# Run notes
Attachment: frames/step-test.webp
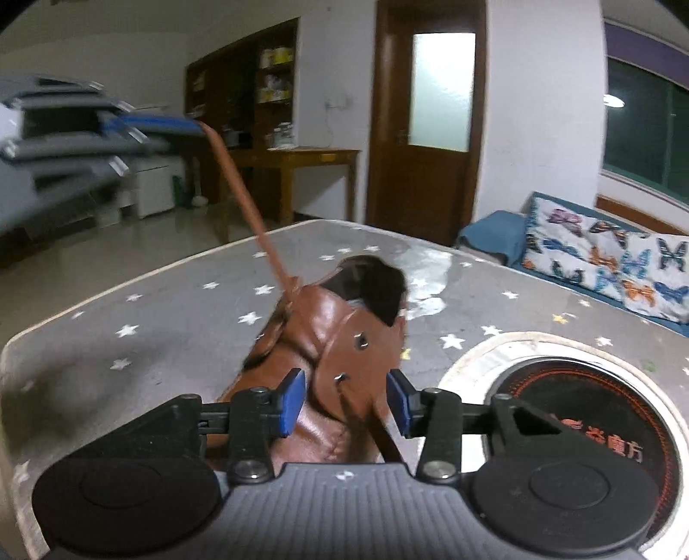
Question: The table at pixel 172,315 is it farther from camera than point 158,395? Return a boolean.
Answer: True

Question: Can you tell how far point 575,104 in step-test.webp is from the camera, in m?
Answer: 1.26

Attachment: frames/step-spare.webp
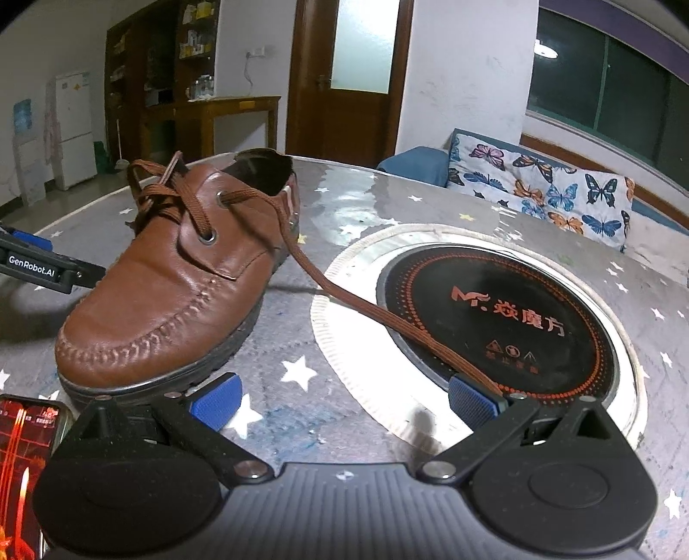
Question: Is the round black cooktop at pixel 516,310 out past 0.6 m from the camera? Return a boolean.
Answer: False

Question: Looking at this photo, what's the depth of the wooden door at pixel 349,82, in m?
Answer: 2.07

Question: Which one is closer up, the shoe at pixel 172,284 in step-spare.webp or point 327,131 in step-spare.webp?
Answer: shoe at pixel 172,284 in step-spare.webp

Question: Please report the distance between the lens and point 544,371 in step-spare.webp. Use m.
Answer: 0.20

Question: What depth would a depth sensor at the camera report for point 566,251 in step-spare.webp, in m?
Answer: 0.38

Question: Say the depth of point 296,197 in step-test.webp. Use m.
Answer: 2.87

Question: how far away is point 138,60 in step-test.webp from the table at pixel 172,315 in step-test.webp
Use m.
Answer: 4.63

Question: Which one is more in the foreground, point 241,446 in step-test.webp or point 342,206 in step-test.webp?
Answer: point 241,446 in step-test.webp

